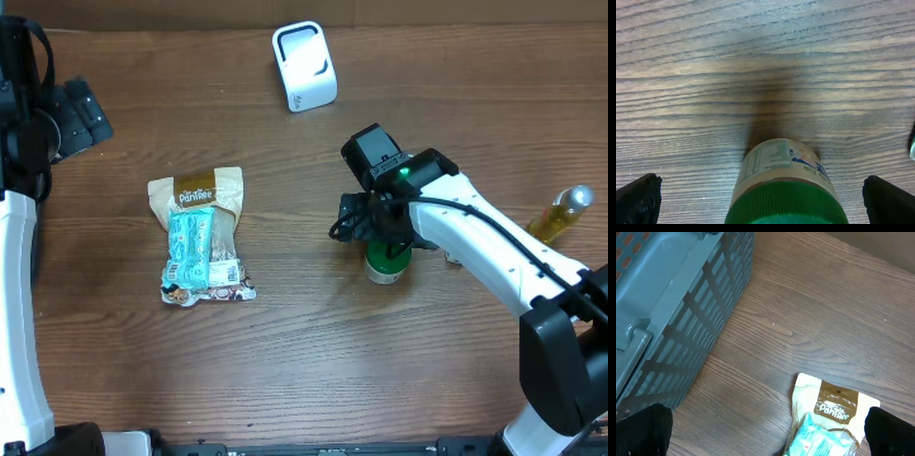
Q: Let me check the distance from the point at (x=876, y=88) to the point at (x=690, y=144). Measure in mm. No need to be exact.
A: ~152 mm
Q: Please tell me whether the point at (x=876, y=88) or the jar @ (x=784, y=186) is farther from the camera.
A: the point at (x=876, y=88)
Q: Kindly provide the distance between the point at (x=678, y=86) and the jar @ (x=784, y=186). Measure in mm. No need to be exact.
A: ~110 mm
